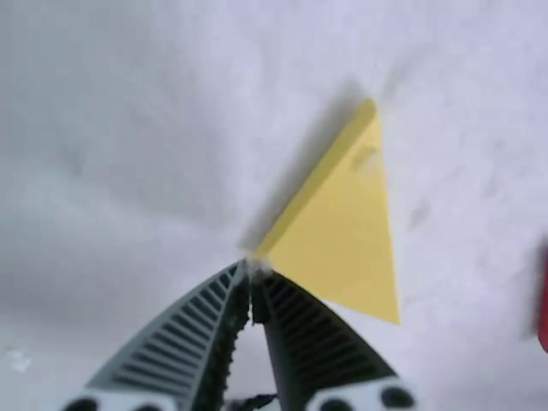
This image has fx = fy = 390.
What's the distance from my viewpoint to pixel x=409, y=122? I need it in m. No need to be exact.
It's roughly 0.11 metres from the lens.
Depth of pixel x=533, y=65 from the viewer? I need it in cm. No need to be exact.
About 10 centimetres from the camera.
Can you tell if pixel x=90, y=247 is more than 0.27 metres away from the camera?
No
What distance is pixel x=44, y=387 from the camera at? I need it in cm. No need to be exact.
I'd estimate 19 centimetres.
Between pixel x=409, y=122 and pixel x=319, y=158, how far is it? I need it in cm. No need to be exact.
About 3 centimetres apart.
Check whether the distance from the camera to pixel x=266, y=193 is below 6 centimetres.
No
